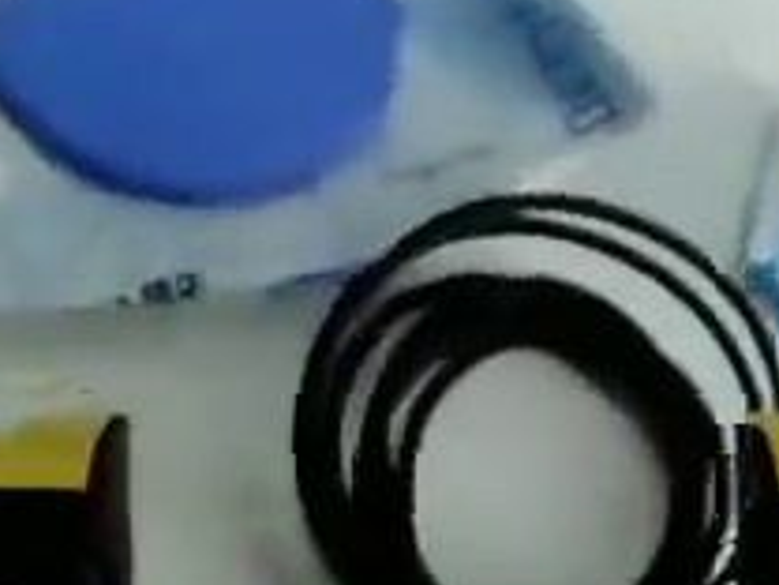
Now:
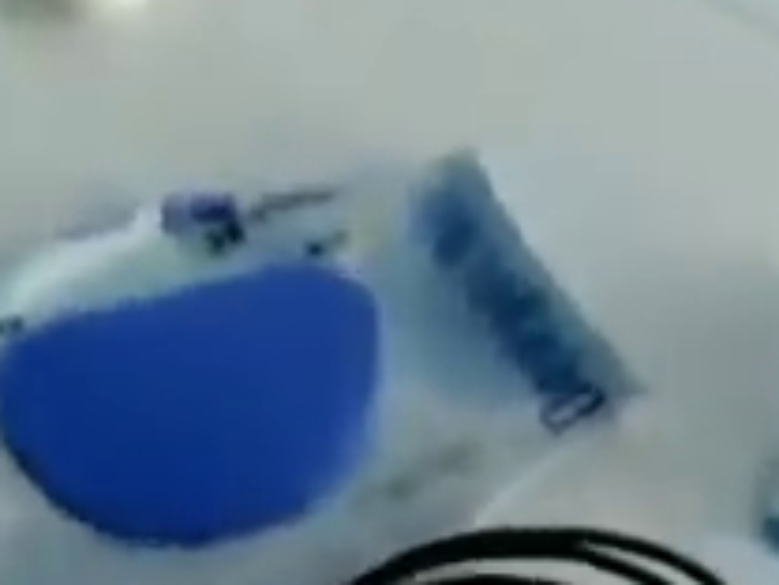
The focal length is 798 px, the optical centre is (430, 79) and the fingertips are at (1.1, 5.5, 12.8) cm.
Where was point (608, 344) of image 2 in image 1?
[627, 65]
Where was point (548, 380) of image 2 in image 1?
[569, 90]
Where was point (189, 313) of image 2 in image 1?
out of view
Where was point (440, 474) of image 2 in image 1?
[464, 161]
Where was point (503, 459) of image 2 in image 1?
[527, 153]
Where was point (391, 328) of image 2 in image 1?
[413, 23]
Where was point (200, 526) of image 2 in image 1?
[207, 184]
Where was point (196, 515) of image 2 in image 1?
[204, 173]
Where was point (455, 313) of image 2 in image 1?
[477, 20]
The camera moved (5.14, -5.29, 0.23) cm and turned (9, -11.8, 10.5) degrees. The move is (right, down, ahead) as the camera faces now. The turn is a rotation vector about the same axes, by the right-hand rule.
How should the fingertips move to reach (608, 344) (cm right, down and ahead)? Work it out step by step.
Match in image 1: (627, 65)
Lens distortion: noticeable, but triangulation still works here
Corrected for the turn = (627, 65) rotated by (-9, 11.8, -10.5) degrees = (820, 140)
Parallax in x = 820 - 608 = 212 px
Pixels from centre = 820 - 430 = 390 px
Depth = (focal length · move right - pixels from centre · move ahead) / parallax = (798 · 5.14 - 390 · 0.23) / 212 = (4101.72 - 89.7) / 212 = 4012.02 / 212 = 18.9 cm
Right of the camera ≈ 4.5 cm
Down from the camera ≈ 6.7 cm
Offset = (right, down, depth) - fingertips = (4.5, 6.7, 18.9) - (1.1, 5.5, 12.8) = (3.4, 1.2, 6.1) cm
Between the fingers? no
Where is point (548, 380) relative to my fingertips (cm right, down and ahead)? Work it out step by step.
Match in image 1: (569, 90)
Lens distortion: noticeable, but triangulation still works here
Corrected for the turn = (569, 90) rotated by (-9, 11.8, -10.5) degrees = (761, 177)
Parallax in x = 761 - 548 = 213 px
Pixels from centre = 761 - 430 = 331 px
Depth = (focal length · move right - pixels from centre · move ahead) / parallax = (798 · 5.14 - 331 · 0.23) / 213 = (4101.72 - 76.13) / 213 = 4025.59 / 213 = 18.9 cm
Right of the camera ≈ 3.0 cm
Down from the camera ≈ 7.6 cm
Offset = (right, down, depth) - fingertips = (3.0, 7.6, 18.9) - (1.1, 5.5, 12.8) = (1.9, 2.1, 6.1) cm
Between the fingers? no
